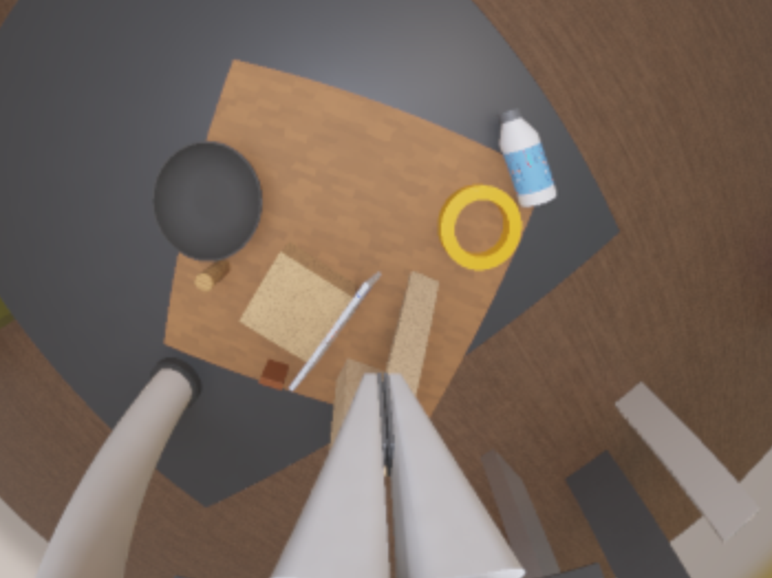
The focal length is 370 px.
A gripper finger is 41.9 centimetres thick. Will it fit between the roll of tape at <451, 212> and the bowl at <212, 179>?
No.

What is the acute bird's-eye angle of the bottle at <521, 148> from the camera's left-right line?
About 68°.

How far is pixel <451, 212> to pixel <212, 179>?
About 31.2 centimetres.

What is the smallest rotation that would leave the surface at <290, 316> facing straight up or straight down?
About 0°.

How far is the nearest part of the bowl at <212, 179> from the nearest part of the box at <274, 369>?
About 17.0 centimetres.

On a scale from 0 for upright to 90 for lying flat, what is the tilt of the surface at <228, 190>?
About 89°.

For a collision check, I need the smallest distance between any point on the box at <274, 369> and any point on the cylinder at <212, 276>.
About 14.2 centimetres.

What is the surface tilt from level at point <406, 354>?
About 48°.

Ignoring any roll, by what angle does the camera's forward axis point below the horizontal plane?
About 70°.

